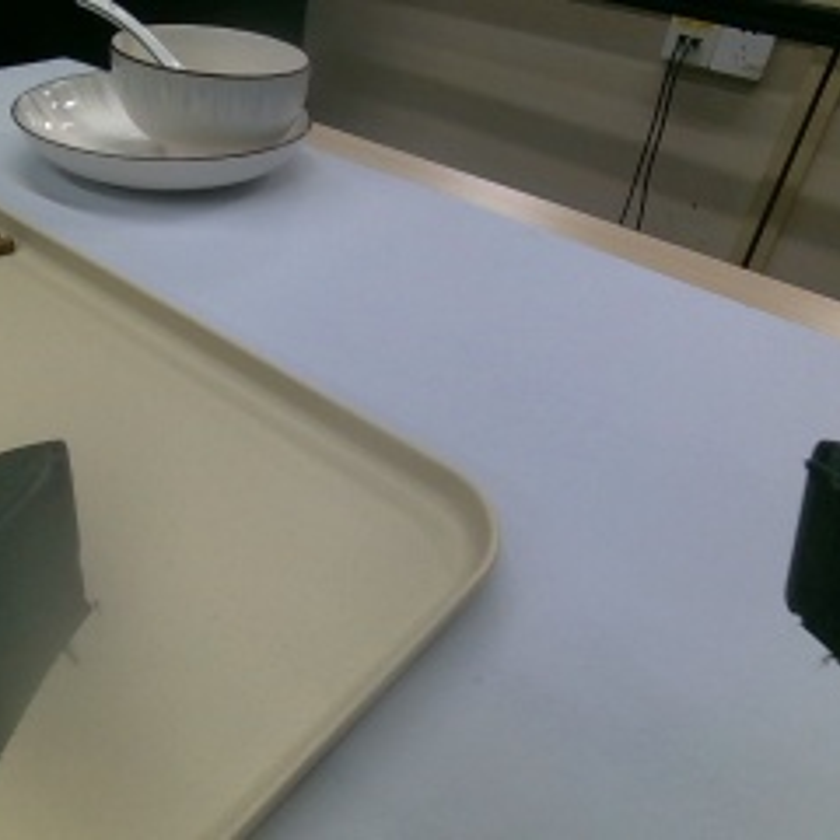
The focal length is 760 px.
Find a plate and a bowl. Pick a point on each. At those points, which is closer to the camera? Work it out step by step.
Plate: pixel (71, 117), depth ≈ 49.9 cm
Bowl: pixel (222, 103), depth ≈ 42.5 cm
Comparison: 42.5 < 49.9
Closer to the camera: bowl
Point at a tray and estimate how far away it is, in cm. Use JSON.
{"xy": [292, 544], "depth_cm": 23.9}
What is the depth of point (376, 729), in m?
0.196
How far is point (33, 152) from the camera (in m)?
0.481
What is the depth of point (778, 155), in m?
1.453
